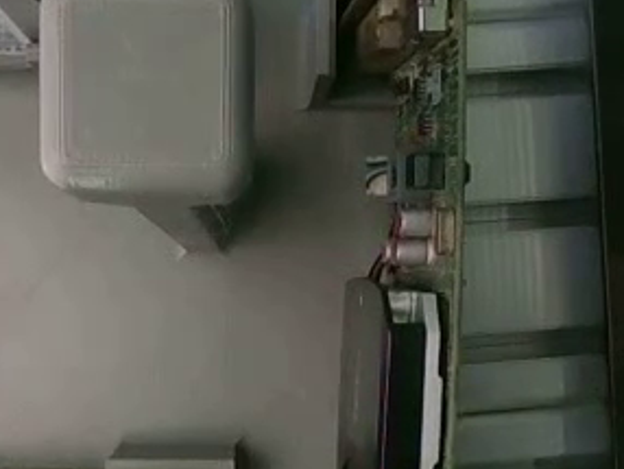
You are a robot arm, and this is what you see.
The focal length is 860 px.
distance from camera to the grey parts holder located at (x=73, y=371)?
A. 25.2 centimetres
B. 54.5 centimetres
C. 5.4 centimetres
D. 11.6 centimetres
A. 25.2 centimetres
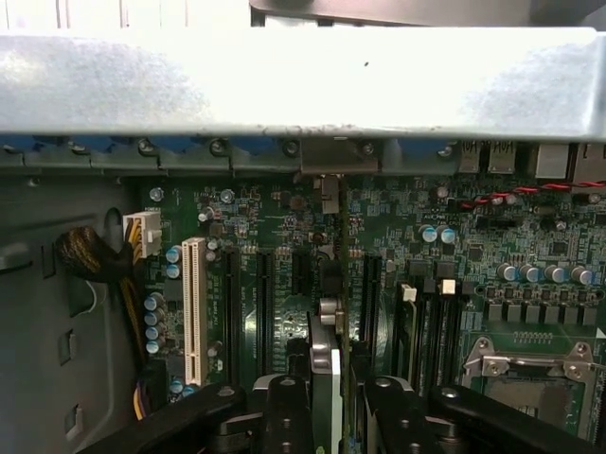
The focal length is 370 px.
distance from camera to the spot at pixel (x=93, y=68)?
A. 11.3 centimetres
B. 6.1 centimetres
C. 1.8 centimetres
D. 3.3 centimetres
B. 6.1 centimetres
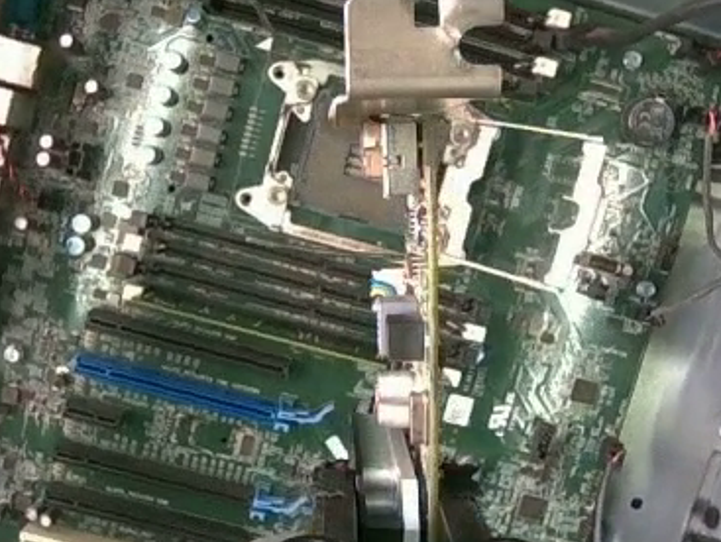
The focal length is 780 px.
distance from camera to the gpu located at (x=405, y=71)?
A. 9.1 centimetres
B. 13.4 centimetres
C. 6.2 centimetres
B. 13.4 centimetres
